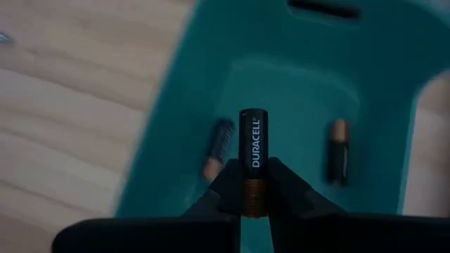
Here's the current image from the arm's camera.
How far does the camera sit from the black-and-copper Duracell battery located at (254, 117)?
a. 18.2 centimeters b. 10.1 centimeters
b.
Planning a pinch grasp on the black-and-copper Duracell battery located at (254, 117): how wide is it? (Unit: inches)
0.4 inches.
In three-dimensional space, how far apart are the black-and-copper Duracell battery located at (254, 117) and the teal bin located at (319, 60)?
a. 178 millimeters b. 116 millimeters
b.
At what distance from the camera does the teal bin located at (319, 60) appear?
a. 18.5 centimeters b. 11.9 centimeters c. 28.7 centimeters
a.
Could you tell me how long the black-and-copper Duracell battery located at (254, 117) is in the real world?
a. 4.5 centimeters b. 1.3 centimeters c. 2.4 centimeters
a.
